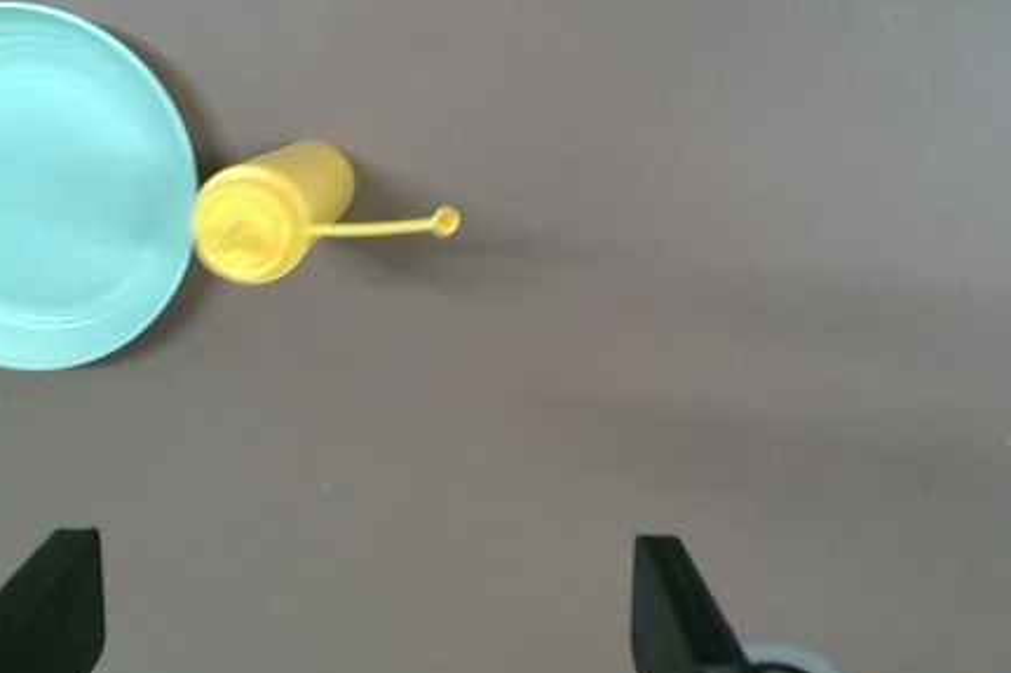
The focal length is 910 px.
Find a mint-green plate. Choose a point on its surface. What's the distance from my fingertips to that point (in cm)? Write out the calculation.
Where the fingertips would meet: pixel (375, 554), depth ≈ 16.4 cm
Mint-green plate: pixel (15, 151), depth ≈ 50.0 cm
Forward = object depth − fingertip depth = 50.0 − 16.4 = 33.6 cm
Right of the fingertips ≈ -22.1 cm
Down from the fingertips ≈ -10.0 cm
Total distance = √(forward² + right² + down²) = √(33.6² + (-22.1)² + (-10.0)²) = 41.4 cm
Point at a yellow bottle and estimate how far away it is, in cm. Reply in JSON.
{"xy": [266, 209], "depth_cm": 34.6}
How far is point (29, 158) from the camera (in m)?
0.50
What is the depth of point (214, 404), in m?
0.53
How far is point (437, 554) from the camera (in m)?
0.53
